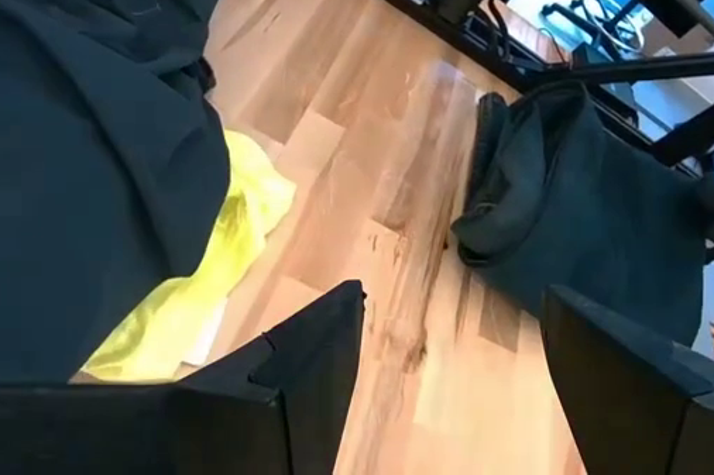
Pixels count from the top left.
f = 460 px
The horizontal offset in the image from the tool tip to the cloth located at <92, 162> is 15 centimetres to the left.
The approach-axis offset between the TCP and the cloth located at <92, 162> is 11 centimetres.
